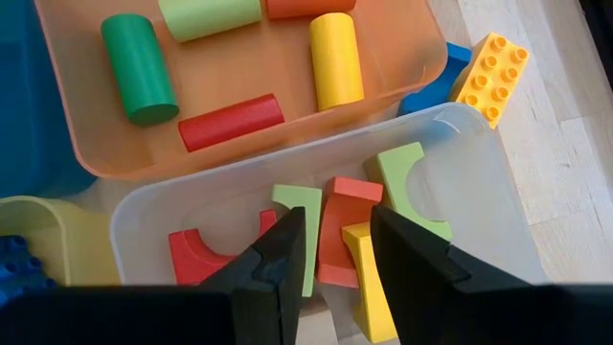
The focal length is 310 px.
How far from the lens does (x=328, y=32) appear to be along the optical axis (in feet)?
0.631

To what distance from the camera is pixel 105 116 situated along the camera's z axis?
0.567 feet

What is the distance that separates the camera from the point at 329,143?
156mm

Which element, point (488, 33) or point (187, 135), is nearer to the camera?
point (187, 135)

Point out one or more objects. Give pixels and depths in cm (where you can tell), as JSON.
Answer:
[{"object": "clear tray", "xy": [460, 121]}, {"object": "orange tray", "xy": [286, 91], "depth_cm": 21.7}]

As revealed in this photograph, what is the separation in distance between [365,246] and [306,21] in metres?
0.162

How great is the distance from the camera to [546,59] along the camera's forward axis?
23.8 cm

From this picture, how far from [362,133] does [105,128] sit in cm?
13.7

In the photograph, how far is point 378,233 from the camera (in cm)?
9.7

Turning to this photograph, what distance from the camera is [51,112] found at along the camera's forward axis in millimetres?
153

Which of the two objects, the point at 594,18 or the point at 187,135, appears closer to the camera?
the point at 187,135

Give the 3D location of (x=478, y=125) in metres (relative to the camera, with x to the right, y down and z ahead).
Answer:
(0.092, -0.026, 0.166)

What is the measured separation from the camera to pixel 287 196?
17.8 cm

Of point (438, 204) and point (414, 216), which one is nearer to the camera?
point (414, 216)

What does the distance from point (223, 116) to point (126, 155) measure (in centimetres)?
6.0

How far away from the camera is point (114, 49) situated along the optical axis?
0.592ft

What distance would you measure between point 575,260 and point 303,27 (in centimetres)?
25.5

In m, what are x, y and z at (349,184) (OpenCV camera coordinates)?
(0.025, 0.006, 0.181)
